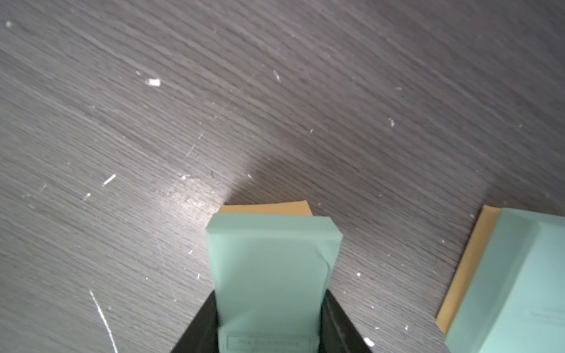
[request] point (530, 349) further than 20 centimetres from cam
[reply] Nope.
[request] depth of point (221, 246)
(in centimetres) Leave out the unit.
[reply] 7.1
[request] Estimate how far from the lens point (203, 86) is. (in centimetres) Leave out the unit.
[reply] 10.6
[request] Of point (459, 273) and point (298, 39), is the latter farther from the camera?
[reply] Nope.
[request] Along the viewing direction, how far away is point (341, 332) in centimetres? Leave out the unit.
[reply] 6.5
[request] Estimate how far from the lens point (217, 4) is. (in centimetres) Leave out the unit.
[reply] 9.8
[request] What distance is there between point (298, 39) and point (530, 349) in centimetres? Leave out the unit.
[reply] 17.6
